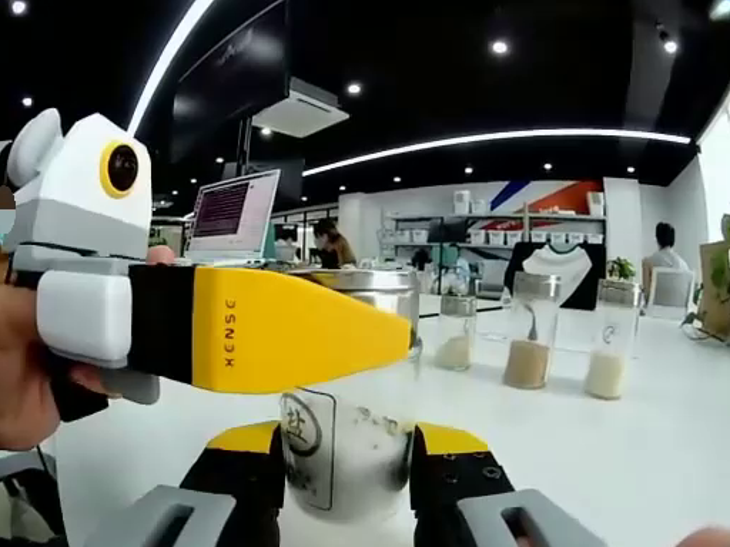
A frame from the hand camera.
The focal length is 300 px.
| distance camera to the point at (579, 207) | 155.4 in |
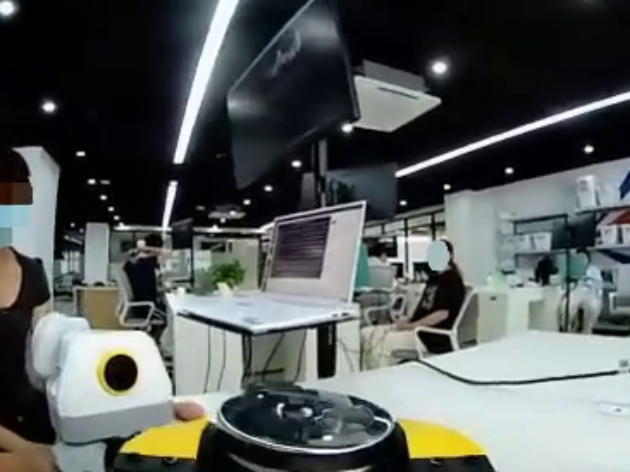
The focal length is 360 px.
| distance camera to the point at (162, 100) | 137.9 in |
